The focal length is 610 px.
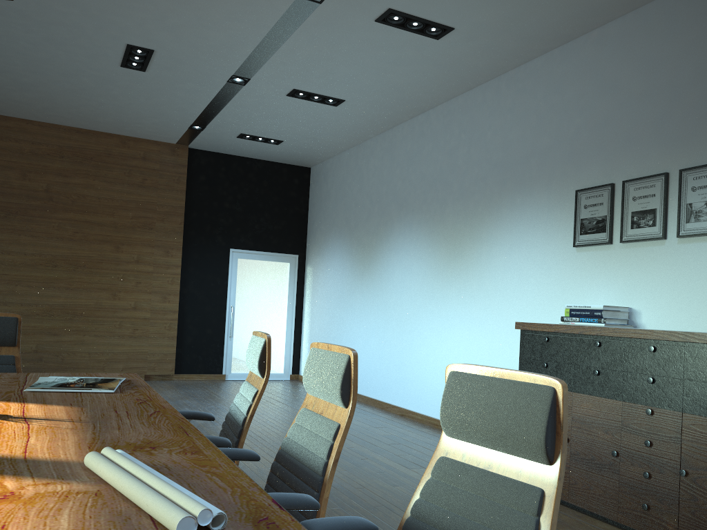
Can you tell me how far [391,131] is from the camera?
8.19m

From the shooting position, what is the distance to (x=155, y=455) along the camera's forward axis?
178 cm

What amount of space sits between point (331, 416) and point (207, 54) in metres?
4.98

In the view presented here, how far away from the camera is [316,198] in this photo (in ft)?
34.1

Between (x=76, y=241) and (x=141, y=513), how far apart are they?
28.0ft

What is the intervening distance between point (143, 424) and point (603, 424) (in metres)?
2.92

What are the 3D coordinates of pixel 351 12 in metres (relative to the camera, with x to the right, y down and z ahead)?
(-0.02, -2.32, 5.05)

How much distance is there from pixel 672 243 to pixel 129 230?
753cm

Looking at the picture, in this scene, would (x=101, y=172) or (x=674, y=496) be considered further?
(x=101, y=172)

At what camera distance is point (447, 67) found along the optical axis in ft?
20.0

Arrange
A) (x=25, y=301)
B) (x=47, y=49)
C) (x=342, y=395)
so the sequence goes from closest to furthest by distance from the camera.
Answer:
(x=342, y=395) < (x=47, y=49) < (x=25, y=301)

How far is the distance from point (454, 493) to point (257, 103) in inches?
263

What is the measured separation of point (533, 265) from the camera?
5.61 meters

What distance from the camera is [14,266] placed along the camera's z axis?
8595mm

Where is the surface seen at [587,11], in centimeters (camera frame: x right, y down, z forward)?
(185, -223, 484)

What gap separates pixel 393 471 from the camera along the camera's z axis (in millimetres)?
4824

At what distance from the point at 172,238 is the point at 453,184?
189 inches

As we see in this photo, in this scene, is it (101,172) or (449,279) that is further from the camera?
(101,172)

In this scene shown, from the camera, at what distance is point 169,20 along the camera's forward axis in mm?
5376

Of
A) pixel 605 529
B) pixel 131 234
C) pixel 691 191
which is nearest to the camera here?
pixel 605 529

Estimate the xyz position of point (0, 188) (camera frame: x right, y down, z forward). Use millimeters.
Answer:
(-4919, -1457, 8520)

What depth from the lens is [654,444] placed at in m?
3.57

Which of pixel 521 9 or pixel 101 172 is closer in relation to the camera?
pixel 521 9
